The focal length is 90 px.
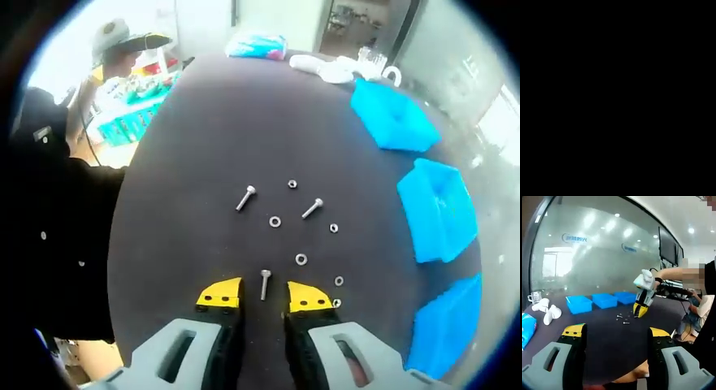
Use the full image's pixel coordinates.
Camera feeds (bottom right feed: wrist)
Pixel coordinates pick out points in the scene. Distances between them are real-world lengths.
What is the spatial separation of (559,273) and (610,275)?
0.508 meters

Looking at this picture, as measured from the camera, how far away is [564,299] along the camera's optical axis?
558 mm

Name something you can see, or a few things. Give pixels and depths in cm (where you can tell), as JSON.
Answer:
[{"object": "glass cup", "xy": [534, 296]}, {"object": "bins", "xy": [579, 303], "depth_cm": 37.7}]

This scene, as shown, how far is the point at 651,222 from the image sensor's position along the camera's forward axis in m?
1.135

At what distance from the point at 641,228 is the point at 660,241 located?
55.6cm

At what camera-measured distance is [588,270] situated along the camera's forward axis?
72.6 centimetres

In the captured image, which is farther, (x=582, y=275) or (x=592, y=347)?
(x=582, y=275)

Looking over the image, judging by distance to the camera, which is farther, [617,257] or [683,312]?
[617,257]

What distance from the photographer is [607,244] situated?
76.8 cm

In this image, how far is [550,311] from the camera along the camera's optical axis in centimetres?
27.9

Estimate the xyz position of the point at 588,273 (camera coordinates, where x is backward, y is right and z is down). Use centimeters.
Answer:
(-72.9, -27.6, -18.0)

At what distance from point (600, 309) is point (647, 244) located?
3.965 feet

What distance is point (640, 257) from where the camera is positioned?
1085mm

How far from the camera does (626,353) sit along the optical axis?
179 millimetres

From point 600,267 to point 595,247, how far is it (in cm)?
20.7

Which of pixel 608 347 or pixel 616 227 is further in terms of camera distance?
pixel 616 227

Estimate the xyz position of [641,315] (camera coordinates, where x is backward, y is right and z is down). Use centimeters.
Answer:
(-36.2, 9.9, 9.9)

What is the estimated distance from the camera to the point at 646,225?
1064 millimetres
